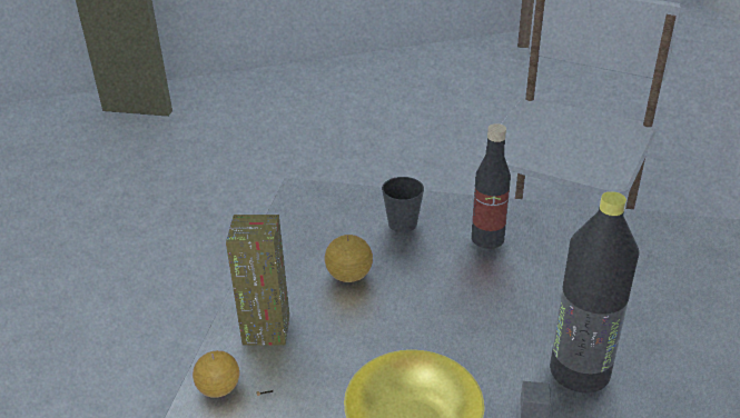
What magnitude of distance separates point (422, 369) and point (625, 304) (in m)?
0.299

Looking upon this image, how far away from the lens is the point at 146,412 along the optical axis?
2.091 meters

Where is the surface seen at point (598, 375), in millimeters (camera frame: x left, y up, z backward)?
(-321, -234, -1090)

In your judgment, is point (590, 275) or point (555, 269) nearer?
point (590, 275)

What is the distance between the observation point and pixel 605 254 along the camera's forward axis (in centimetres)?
97.1

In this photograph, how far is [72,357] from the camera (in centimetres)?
226.0

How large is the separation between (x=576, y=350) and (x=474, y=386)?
0.492 ft

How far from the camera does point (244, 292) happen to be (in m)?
1.133

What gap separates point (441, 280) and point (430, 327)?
0.113 metres

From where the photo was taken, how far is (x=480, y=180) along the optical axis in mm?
1306

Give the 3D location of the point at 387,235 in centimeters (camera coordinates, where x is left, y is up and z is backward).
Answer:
(-3.3, -4.8, -141.4)

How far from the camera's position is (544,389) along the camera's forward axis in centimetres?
106.9

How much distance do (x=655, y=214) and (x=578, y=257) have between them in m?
0.535

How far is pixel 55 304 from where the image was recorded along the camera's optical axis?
96.31 inches

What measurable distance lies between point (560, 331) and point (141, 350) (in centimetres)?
153.8

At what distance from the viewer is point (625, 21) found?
2.234 metres

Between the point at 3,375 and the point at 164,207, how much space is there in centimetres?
85.7

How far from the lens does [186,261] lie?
2.603 m

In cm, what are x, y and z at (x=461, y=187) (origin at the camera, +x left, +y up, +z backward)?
(-34.8, 8.3, -292.9)
